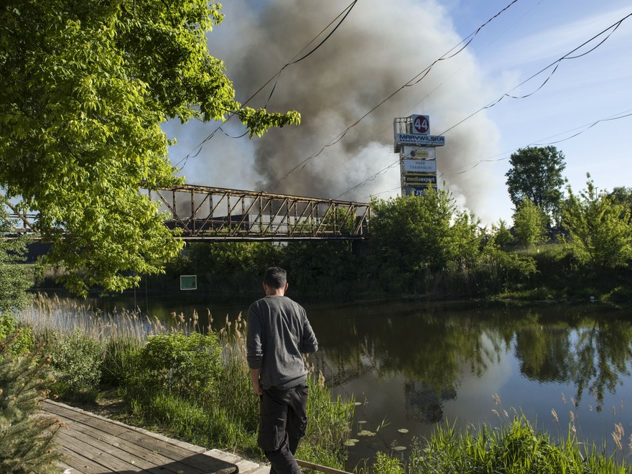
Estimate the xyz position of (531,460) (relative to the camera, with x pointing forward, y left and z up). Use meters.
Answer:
(4.42, -1.94, -2.01)

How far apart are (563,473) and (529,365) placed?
8.52 meters

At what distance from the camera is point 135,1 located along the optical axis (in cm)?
664

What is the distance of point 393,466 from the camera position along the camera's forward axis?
552 cm

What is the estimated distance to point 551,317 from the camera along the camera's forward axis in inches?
769

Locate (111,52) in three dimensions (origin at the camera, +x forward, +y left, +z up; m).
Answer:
(5.15, 2.20, 1.99)

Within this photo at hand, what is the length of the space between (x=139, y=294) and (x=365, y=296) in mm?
22285

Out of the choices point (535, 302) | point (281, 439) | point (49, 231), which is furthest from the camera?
point (535, 302)

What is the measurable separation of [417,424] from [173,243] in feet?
16.3

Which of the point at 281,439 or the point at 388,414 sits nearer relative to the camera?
the point at 281,439

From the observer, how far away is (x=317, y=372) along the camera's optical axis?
442 inches

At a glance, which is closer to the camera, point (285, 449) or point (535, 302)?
point (285, 449)

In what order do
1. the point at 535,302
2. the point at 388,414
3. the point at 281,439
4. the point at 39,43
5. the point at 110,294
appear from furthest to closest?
the point at 110,294
the point at 535,302
the point at 388,414
the point at 39,43
the point at 281,439

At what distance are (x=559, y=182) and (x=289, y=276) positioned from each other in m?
33.9

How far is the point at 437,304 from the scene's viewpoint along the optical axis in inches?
1013

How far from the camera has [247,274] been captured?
4089 centimetres

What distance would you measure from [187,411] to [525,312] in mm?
18684

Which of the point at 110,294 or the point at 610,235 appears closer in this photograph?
the point at 610,235

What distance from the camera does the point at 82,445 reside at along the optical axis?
4.64 metres

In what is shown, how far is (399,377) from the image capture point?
1109cm

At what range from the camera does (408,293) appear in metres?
31.6

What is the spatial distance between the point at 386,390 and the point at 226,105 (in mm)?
6436

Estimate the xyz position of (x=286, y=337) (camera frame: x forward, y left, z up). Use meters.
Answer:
(3.87, 0.24, -0.80)
